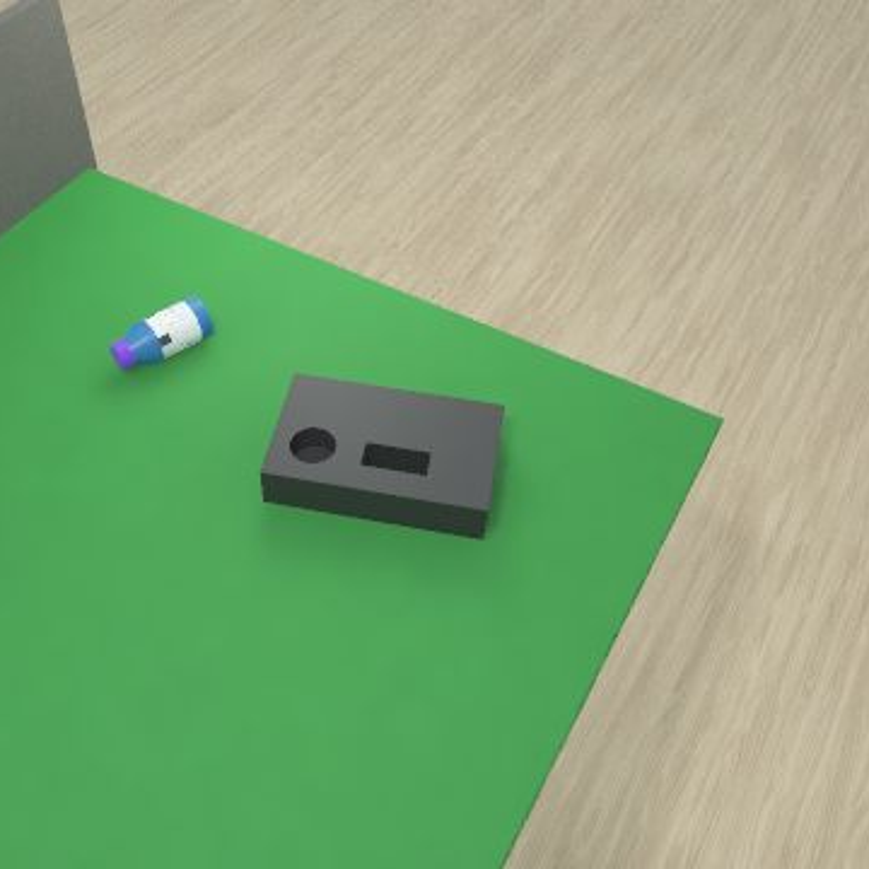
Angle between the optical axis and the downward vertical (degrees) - 41 deg
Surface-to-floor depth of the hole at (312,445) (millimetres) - 28 mm
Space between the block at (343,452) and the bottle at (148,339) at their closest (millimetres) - 128 mm
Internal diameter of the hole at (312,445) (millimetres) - 44 mm
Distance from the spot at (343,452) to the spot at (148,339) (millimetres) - 257 mm
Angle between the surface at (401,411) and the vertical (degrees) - 90 deg
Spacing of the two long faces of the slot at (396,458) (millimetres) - 28 mm
